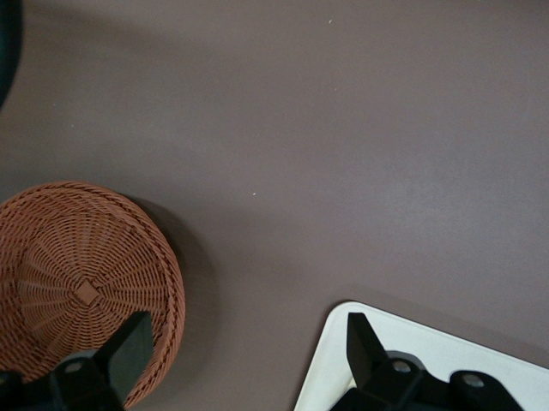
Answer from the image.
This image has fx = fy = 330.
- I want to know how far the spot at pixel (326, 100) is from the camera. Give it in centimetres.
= 42.0
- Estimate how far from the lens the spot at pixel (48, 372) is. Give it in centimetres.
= 43.8
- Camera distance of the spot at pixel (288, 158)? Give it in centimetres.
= 42.6
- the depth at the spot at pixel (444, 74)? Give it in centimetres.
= 40.5
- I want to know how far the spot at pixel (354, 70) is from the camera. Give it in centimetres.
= 41.5
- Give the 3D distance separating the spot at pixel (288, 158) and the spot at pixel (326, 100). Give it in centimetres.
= 8.7
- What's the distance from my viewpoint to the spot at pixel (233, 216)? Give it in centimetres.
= 43.4
